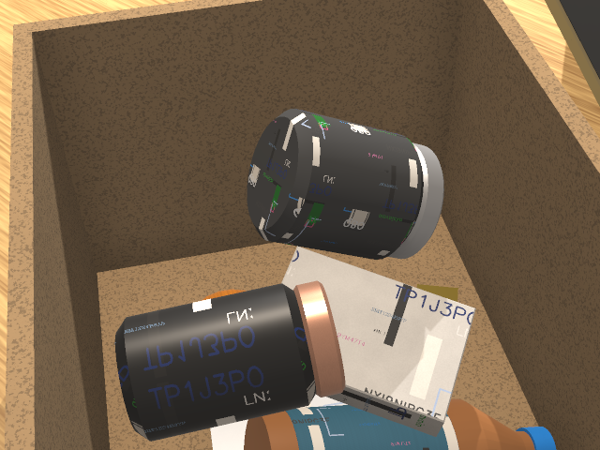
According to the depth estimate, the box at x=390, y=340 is 0.526m from the camera.
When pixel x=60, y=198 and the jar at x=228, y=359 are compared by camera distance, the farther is pixel x=60, y=198.
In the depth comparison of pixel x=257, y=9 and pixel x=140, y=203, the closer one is pixel x=257, y=9.
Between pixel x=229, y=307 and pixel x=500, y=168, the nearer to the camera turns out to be pixel x=229, y=307.
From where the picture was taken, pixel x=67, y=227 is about 0.585m away.
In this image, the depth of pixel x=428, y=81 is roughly 0.665m.
